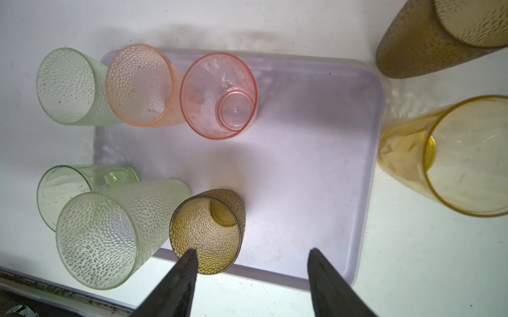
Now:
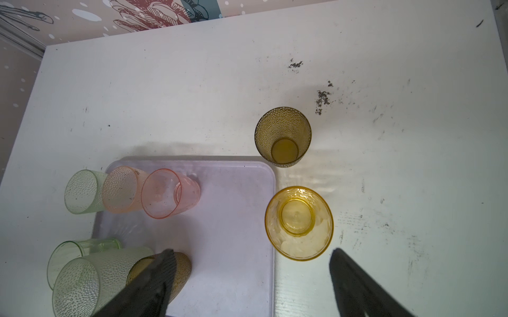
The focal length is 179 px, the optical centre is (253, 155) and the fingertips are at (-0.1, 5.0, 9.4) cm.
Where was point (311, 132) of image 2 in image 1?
out of view
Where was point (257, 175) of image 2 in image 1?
[349, 88]
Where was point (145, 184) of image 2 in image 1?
[185, 80]
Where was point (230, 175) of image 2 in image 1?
[305, 85]
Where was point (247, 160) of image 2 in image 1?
[337, 64]
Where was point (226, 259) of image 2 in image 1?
[295, 201]
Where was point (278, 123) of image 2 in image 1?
out of view
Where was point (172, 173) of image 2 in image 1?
[238, 62]
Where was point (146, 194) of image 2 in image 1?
[189, 99]
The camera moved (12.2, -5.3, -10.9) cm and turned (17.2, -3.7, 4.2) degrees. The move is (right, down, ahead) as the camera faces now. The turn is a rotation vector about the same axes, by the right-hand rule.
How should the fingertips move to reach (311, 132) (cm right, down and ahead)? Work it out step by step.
In image 1: out of view, so can't triangulate
Depth ≈ 23.4 cm
Right of the camera = (x - centre x) · depth / focal length = (311 - 253) · 23.4 / 179 = 7.6 cm
Down from the camera = (y - centre y) · depth / focal length = (132 - 155) · 23.4 / 179 = -3.0 cm
From the fingertips = (right, down, depth) - fingertips = (7.6, -3.0, 23.4) - (-0.1, 5.0, 9.4) = (7.7, -8.0, 14.0) cm
Would closing now pinch that exact spot? no
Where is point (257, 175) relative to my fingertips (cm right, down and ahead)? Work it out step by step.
In image 1: (349, 88)
Lens distortion: small
With the camera's turn undone = (349, 88) rotated by (-17.2, 3.7, -4.2) degrees = (354, 136)
Shift in x = 354 - 257 = 97 px
Pixels from centre = 354 - 253 = 101 px
Depth = (focal length · move right - pixels from centre · move ahead) / shift = (179 · 12.2 - 101 · (-10.9)) / 97 = (2183.8 - (-1100.9)) / 97 = 3284.7 / 97 = 33.9 cm
Right of the camera ≈ 0.7 cm
Down from the camera ≈ 3.4 cm
From the fingertips = (right, down, depth) - fingertips = (0.7, 3.4, 33.9) - (-0.1, 5.0, 9.4) = (0.8, -1.6, 24.5) cm
Would closing now pinch that exact spot? no
